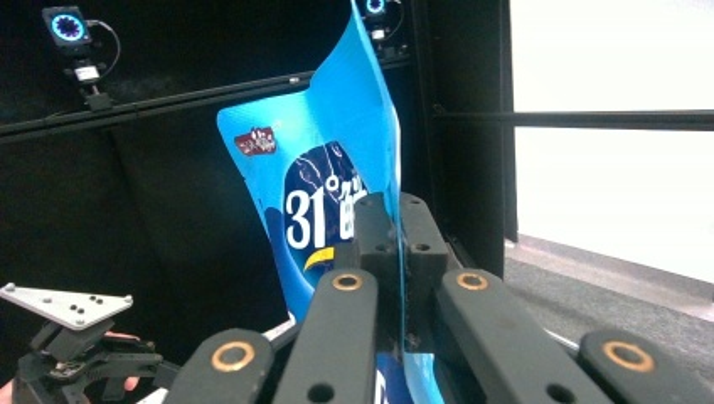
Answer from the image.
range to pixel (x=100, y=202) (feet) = 3
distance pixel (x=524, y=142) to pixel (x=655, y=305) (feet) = 3
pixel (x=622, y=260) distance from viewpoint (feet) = 5
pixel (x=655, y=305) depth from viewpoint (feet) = 4
